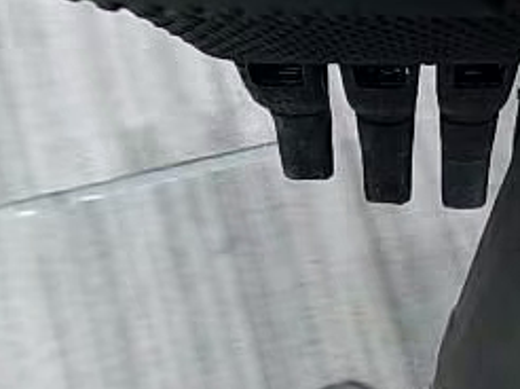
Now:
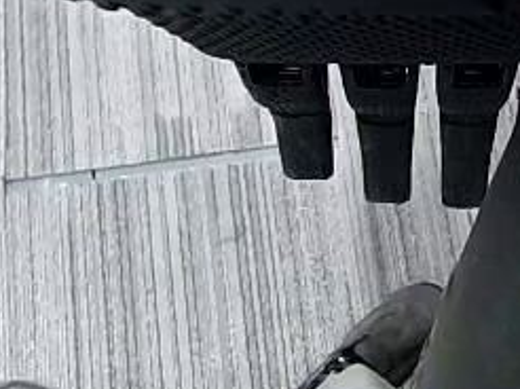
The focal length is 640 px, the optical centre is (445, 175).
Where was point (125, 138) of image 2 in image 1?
[90, 153]
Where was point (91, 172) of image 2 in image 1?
[57, 195]
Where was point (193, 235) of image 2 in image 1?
[182, 250]
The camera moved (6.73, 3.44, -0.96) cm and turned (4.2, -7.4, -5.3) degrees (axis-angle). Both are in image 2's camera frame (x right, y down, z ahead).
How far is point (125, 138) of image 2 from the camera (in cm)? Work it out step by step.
Same point in image 1: (90, 153)
Lens distortion: small
Corrected for the turn = (90, 153) rotated by (-4.2, 7.4, 5.3) degrees = (193, 173)
Disparity in x = 193 − 125 = 68 px
Pixels from centre = 193 − 445 = -252 px
Depth = (focal length × move right − pixels from centre × move ahead) ÷ disparity = (640 × 6.73 − (-252) × (-0.96)) ÷ 68 = (4307.2 − 241.92) ÷ 68 = 4065.28 ÷ 68 = 59.8 cm
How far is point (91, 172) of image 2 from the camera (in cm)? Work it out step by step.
Same point in image 1: (57, 195)
Lens distortion: small
Corrected for the turn = (57, 195) rotated by (-4.2, 7.4, 5.3) degrees = (159, 209)
Disparity in x = 159 − 91 = 68 px
Pixels from centre = 159 − 445 = -286 px
Depth = (focal length × move right − pixels from centre × move ahead) ÷ disparity = (640 × 6.73 − (-286) × (-0.96)) ÷ 68 = (4307.2 − 274.56) ÷ 68 = 4032.64 ÷ 68 = 59.3 cm
